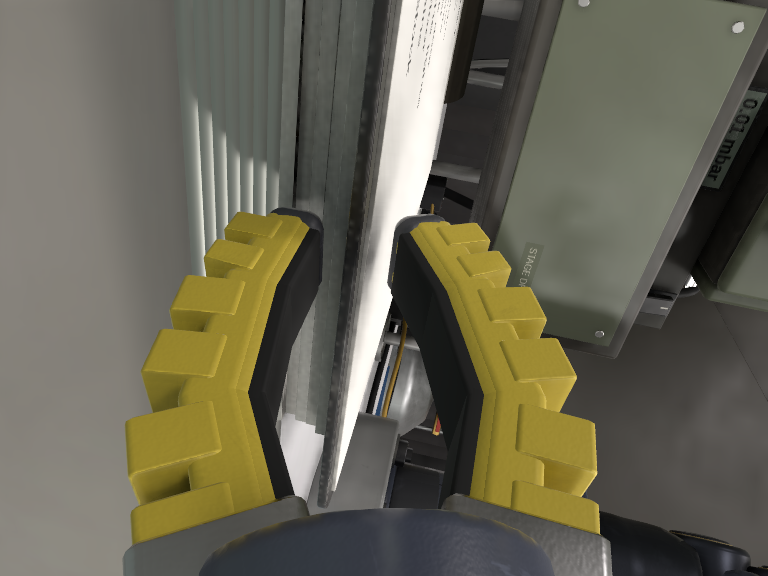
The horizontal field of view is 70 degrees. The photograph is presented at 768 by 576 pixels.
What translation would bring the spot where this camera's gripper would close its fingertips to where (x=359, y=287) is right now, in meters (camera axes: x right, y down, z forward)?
(0.000, 0.000, 0.009)

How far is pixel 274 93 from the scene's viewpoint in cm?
13.9

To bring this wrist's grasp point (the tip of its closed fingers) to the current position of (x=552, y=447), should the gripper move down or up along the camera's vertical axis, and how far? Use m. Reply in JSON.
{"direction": "down", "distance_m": 0.024}

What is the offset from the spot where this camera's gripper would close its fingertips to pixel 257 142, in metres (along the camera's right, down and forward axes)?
(-0.028, -0.039, 0.025)

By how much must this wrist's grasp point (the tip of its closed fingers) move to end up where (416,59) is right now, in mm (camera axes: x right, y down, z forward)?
(14, -59, 19)

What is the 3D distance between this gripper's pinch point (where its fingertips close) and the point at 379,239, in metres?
0.027

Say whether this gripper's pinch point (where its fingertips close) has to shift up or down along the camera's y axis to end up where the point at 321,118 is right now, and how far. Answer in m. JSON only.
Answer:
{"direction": "up", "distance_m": 0.042}

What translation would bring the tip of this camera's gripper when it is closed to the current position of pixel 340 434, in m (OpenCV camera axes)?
(-0.007, 0.042, 0.038)

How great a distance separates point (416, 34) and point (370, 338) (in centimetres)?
9.6

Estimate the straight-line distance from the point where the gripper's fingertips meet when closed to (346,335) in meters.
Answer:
0.016

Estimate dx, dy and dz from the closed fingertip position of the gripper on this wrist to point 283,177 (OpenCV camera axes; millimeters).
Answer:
(-20, -29, 20)

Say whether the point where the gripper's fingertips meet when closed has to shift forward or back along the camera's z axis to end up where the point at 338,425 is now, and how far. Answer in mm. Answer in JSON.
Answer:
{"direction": "forward", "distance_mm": 33}

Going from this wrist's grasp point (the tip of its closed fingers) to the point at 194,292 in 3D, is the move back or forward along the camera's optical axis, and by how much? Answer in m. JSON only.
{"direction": "back", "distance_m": 0.022}

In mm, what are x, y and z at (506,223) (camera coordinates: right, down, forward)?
(92, -48, 414)

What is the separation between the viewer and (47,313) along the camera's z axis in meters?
0.255

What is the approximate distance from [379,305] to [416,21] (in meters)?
0.098

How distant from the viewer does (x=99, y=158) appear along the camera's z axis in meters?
0.206

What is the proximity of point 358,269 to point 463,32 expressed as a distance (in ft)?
0.918

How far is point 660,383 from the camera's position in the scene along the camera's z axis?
626mm

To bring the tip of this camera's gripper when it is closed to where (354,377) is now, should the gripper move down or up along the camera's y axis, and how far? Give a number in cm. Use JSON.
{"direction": "down", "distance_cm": 2.5}
